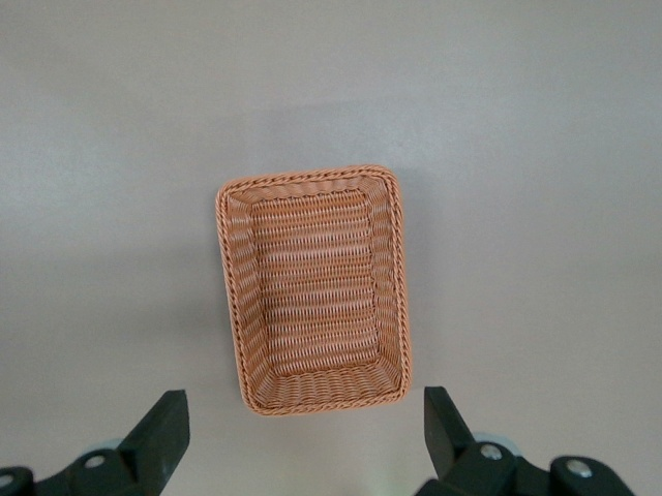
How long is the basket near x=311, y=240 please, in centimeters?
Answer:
33.9cm
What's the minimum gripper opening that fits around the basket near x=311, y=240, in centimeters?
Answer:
24.1cm
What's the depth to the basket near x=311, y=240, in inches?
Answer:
23.5in
